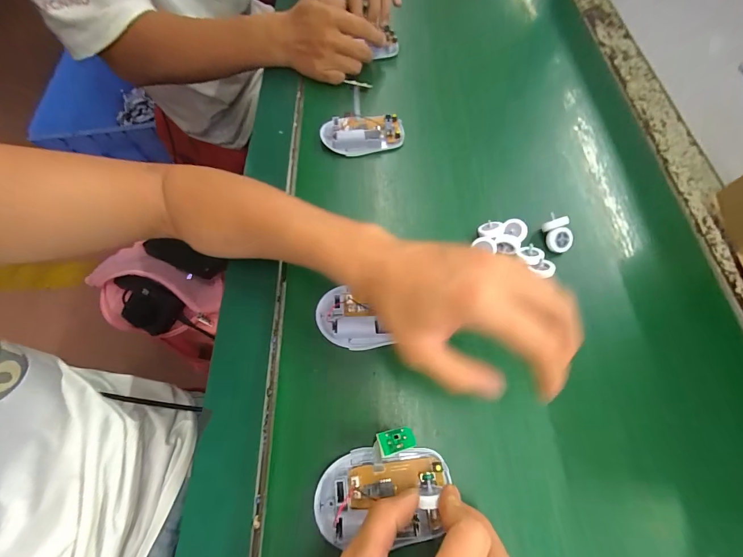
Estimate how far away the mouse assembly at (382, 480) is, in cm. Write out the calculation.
Opposite edges: (317, 483), (451, 483)
True size ≈ 9.3 cm
Size in pixels = 451 − 317 = 134 px
Focal length ≈ 320 px
Depth = focal length × true size / size in pixels = 320 × 9.3 / 134 = 22.2 cm
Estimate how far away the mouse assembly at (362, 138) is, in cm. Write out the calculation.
Opposite edges: (319, 137), (405, 134)
True size ≈ 9.9 cm
Size in pixels = √((405 − 319)² + (137 − 134)²) = 86 px
Depth = focal length × true size / size in pixels = 320 × 9.9 / 86 = 36.8 cm
